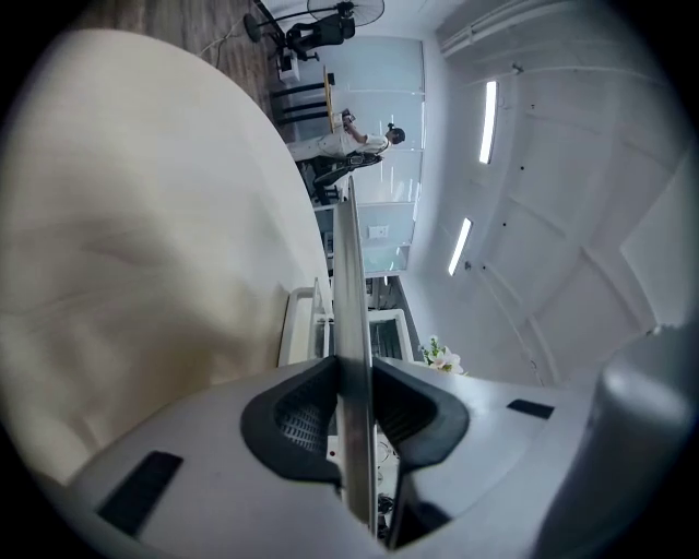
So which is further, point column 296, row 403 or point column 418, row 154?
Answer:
point column 418, row 154
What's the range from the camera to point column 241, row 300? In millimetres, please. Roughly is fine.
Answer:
~183 mm
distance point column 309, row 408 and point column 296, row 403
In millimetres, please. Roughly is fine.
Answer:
~14 mm
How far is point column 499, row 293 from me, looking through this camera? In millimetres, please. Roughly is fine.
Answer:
~2616 mm
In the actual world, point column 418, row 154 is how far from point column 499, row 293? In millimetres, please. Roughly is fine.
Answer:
~3209 mm
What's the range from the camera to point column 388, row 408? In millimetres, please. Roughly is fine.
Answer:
~76 mm
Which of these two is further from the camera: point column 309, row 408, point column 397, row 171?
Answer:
point column 397, row 171
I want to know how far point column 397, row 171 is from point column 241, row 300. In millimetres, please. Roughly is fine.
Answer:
~3753 mm
